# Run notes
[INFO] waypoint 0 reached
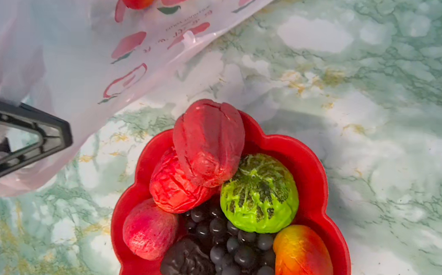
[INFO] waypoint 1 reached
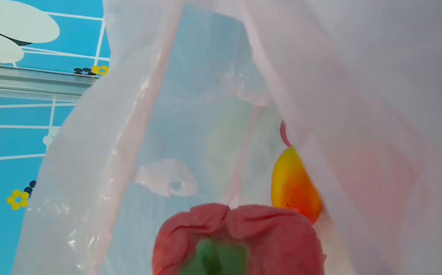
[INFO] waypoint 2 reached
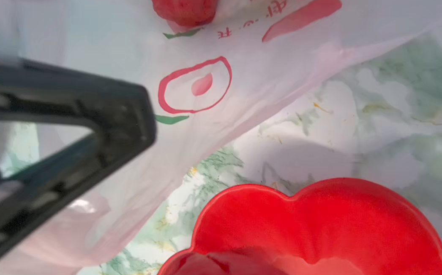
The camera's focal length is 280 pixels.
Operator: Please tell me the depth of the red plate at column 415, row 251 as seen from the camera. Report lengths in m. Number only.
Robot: 0.156
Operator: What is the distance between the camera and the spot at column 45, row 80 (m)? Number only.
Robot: 0.067
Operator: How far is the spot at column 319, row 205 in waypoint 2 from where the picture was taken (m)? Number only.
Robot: 0.181
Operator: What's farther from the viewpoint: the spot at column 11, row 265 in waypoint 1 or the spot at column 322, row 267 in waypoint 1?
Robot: spot at column 11, row 265 in waypoint 1
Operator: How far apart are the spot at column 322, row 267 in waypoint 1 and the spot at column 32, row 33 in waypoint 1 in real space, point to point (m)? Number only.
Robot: 0.501
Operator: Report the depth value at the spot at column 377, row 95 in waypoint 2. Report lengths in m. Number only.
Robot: 0.206
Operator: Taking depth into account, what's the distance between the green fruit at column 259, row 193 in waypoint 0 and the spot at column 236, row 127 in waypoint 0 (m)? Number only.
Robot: 0.063
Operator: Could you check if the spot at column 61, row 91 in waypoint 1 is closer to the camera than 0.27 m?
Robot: No.
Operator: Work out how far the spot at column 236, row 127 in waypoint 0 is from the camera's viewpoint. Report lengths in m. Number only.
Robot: 0.267
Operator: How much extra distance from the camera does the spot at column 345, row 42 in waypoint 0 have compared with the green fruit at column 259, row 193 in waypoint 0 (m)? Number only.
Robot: 0.070
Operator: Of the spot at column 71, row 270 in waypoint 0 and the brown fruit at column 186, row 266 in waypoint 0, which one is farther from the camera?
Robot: spot at column 71, row 270 in waypoint 0
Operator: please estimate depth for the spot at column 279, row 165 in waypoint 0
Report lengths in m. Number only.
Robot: 0.264
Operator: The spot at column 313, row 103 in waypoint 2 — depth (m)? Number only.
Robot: 0.227
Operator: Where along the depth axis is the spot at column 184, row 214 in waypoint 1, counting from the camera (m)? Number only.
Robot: 0.093
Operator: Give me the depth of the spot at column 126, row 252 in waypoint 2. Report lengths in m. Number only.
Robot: 0.311
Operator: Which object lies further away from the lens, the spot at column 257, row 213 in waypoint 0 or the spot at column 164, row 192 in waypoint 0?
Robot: spot at column 164, row 192 in waypoint 0
